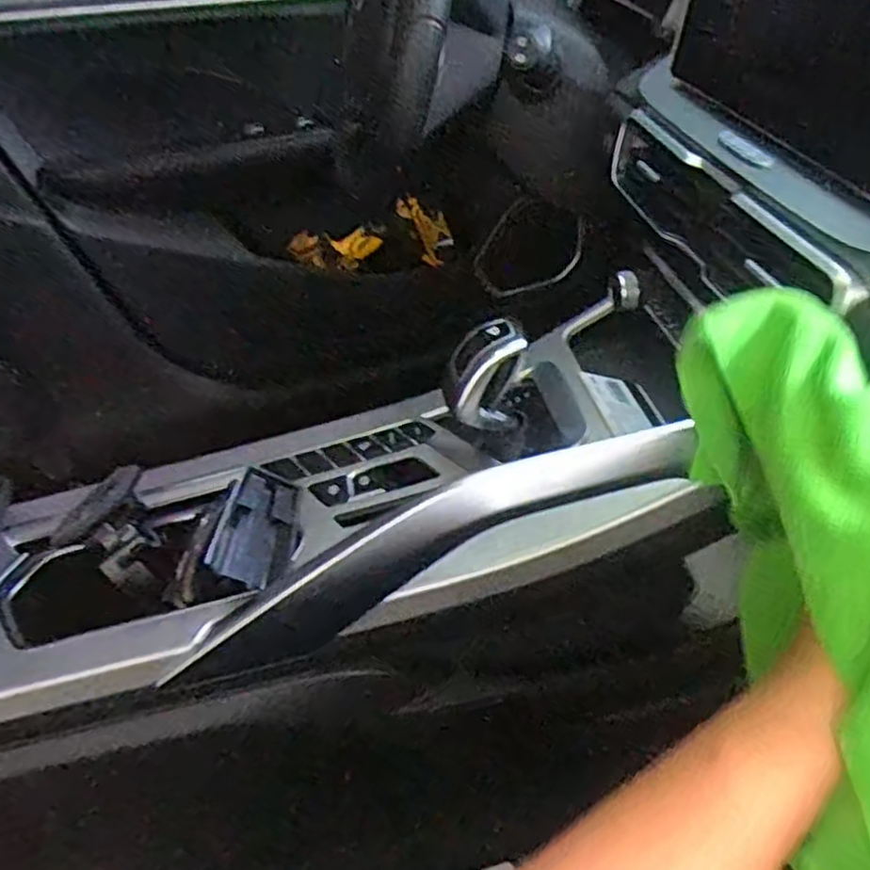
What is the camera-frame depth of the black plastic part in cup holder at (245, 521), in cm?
50.1
